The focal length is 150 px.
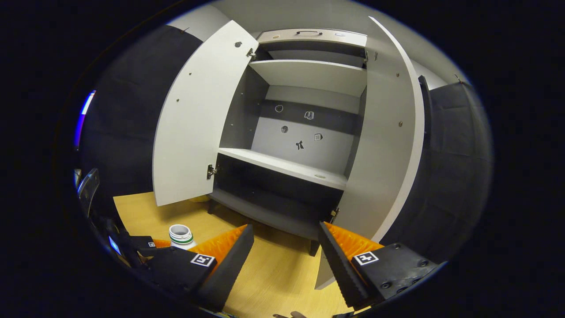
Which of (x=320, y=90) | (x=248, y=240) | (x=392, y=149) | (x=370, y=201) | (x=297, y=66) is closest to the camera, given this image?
(x=248, y=240)

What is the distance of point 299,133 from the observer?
2.103 feet

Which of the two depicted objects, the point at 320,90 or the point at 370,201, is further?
the point at 320,90

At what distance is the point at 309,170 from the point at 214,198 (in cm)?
39.2

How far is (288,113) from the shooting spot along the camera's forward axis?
647 millimetres

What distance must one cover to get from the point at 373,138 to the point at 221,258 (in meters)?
0.316

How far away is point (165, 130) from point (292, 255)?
2.082ft

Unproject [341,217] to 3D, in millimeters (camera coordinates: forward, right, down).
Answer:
(311, 148, 158)

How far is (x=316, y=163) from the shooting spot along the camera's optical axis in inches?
24.91

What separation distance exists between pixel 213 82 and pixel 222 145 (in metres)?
0.276

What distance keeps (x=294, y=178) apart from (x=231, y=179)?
0.999 ft

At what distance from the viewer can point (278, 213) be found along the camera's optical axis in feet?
1.750

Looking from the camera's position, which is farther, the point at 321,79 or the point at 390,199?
the point at 321,79

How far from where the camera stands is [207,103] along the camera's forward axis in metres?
0.365

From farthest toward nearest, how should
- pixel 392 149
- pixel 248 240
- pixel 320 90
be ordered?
pixel 320 90, pixel 392 149, pixel 248 240

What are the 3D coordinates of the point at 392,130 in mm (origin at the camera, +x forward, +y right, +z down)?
(158, 162, -54)

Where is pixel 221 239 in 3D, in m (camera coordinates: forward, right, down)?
(0.102, -0.057, 0.079)

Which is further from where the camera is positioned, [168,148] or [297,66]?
[297,66]

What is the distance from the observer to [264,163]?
42.8 cm

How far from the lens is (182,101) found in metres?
0.279

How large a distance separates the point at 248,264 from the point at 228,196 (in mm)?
320

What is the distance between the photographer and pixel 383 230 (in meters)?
0.129

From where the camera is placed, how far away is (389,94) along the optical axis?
162 millimetres
